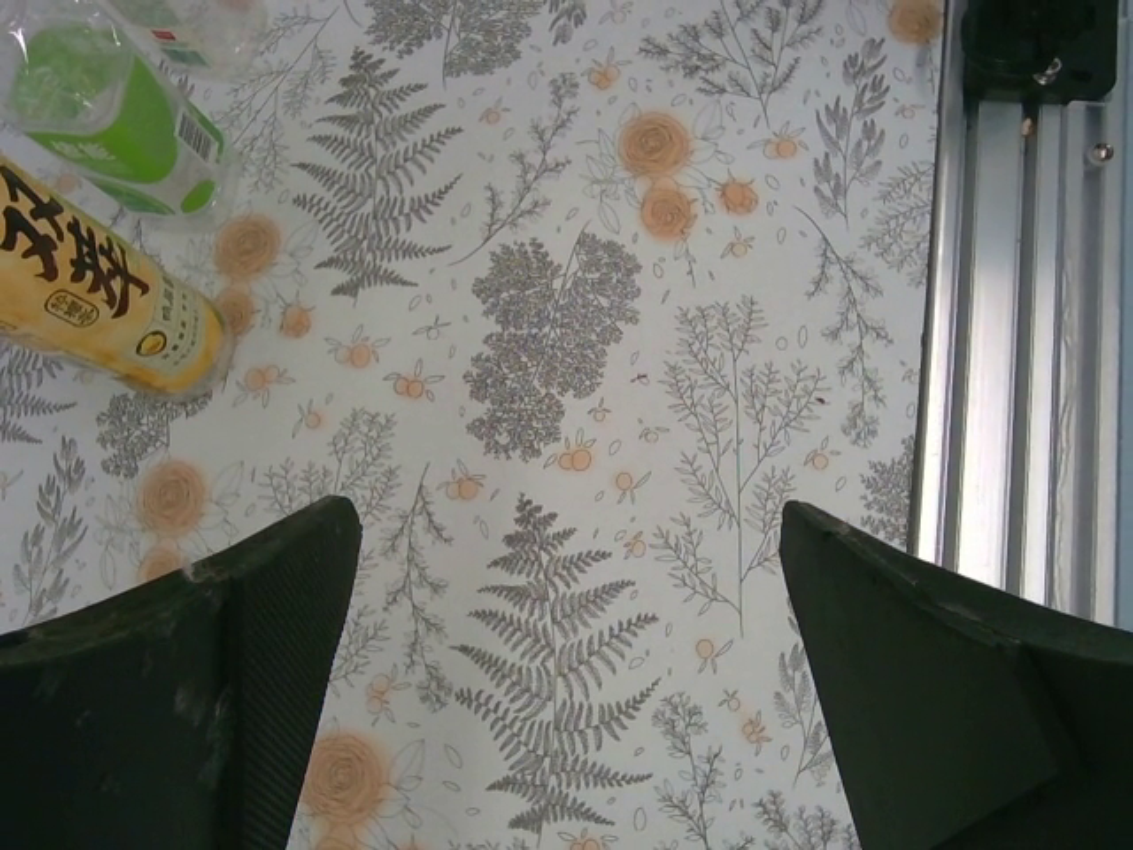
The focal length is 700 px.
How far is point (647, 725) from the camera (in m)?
0.327
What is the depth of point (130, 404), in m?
0.385
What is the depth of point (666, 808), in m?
0.319
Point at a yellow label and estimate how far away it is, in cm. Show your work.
Pixel: (84, 296)
Edge pixels: (46, 350), (121, 241)
Span in pixels = √((121 - 46)² + (350 - 241)²) = 132 px
Real span ≈ 5.6 cm
Depth = focal length · real span / span in pixels = 700 · 5.6 / 132 = 29.7 cm
